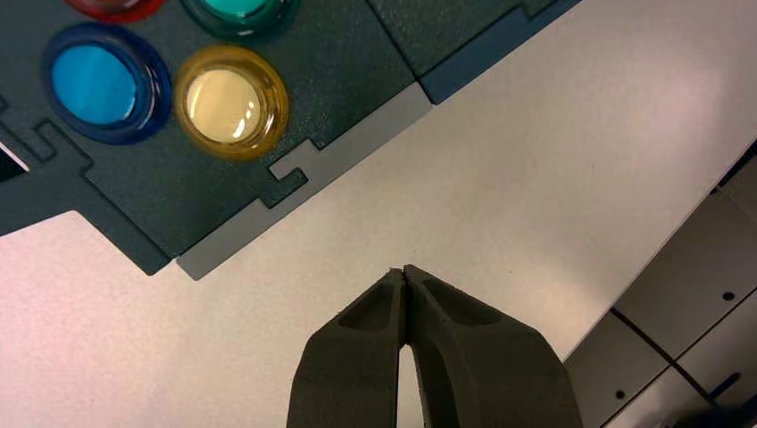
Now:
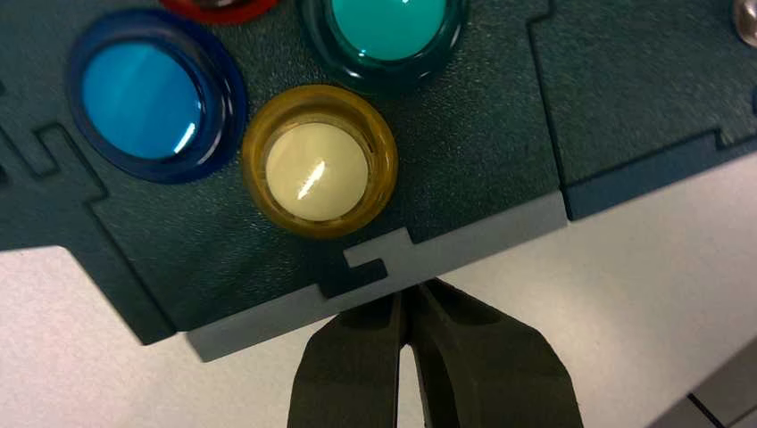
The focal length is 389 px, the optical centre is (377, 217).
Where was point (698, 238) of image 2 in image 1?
[581, 164]
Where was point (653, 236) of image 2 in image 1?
[539, 166]
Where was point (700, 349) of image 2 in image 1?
[606, 269]
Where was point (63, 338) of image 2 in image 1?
[30, 304]
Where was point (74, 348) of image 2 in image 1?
[41, 312]
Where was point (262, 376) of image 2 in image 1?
[210, 326]
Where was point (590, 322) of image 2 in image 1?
[499, 251]
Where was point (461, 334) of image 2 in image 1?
on the gripper
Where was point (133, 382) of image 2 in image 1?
[97, 340]
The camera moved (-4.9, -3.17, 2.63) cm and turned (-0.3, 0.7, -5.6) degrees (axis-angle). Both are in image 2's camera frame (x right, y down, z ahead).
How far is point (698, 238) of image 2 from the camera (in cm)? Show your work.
Match in image 1: (581, 164)
Lens distortion: small
Corrected for the turn = (581, 164) rotated by (0.3, -0.7, 5.6) degrees = (579, 182)
Shift in x = 579 - 698 = -119 px
Pixels from centre = 579 - 377 = 202 px
Depth = (focal length * move right - pixels from centre * move ahead) / shift = (389 * (-4.9) - 202 * 2.63) / (-119) = (-1906.1 - 531.26) / (-119) = -2437.36 / (-119) = 20.5 cm
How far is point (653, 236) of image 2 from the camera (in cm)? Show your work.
Match in image 1: (539, 166)
Lens distortion: small
Corrected for the turn = (539, 166) rotated by (0.3, -0.7, 5.6) degrees = (538, 180)
Shift in x = 538 - 653 = -115 px
Pixels from centre = 538 - 377 = 161 px
Depth = (focal length * move right - pixels from centre * move ahead) / shift = (389 * (-4.9) - 161 * 2.63) / (-115) = (-1906.1 - 423.43) / (-115) = -2329.53 / (-115) = 20.3 cm
